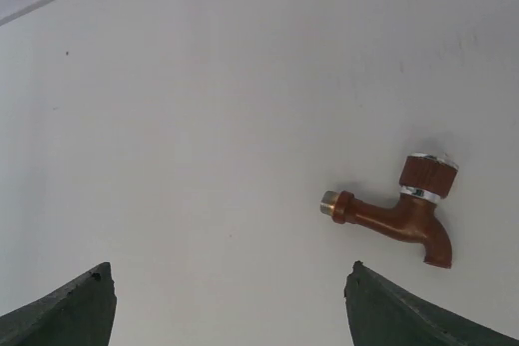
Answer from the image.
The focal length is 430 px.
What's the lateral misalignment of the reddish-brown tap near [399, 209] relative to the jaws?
Right: 5.0in.
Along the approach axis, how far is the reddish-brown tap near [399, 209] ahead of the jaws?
5.2in.
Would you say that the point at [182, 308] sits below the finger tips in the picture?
Yes.
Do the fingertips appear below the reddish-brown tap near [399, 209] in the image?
Yes.
